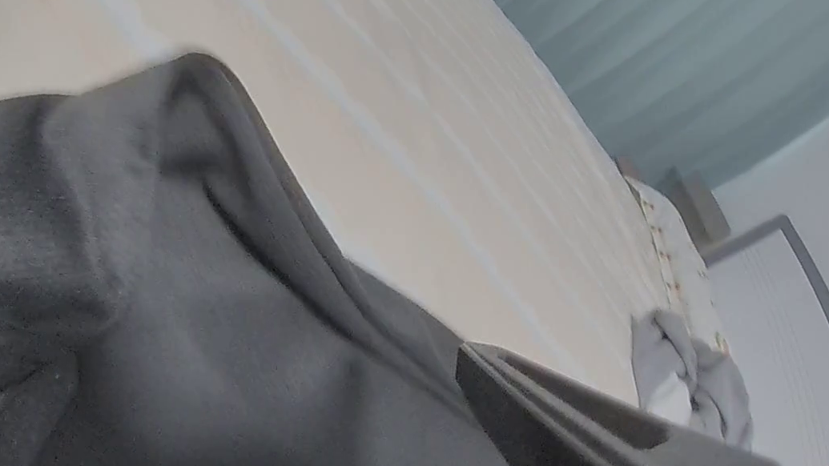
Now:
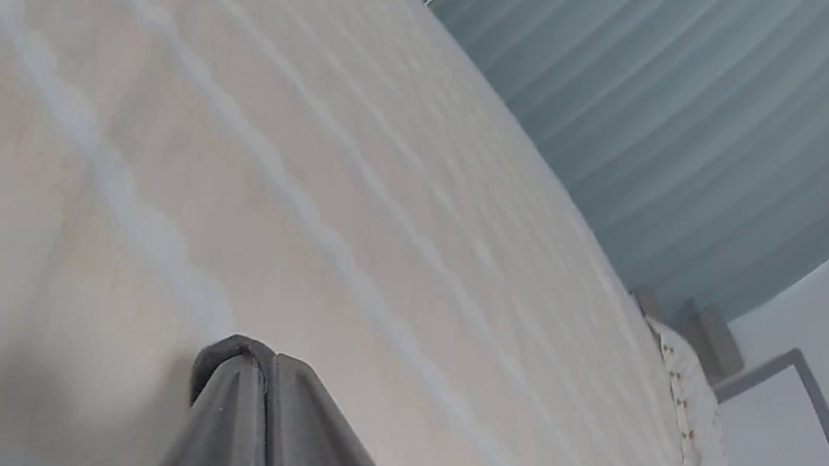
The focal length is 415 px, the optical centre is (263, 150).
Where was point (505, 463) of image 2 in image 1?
[388, 146]
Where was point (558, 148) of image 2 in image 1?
[523, 10]
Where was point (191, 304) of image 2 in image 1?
out of view
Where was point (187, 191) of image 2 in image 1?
out of view
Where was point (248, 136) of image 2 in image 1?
out of view
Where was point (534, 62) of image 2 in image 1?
out of view
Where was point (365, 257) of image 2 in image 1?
out of view
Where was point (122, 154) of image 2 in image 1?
out of view
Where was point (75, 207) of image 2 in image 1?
out of view
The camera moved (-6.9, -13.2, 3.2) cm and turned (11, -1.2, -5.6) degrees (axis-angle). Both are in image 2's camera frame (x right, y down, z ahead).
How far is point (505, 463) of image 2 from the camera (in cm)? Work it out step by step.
Match in image 1: (388, 146)
Lens distortion: too large to triangulate
Estimated depth ≈ 18.0 cm
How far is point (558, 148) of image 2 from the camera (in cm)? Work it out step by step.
Match in image 1: (523, 10)
Lens distortion: too large to triangulate
Estimated depth ≈ 118.0 cm
